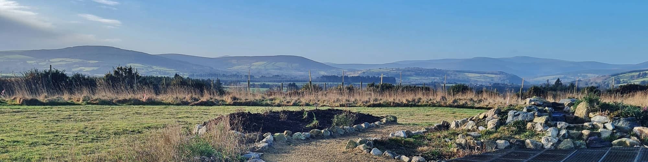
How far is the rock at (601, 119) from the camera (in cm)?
741.0
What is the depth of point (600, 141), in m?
6.309
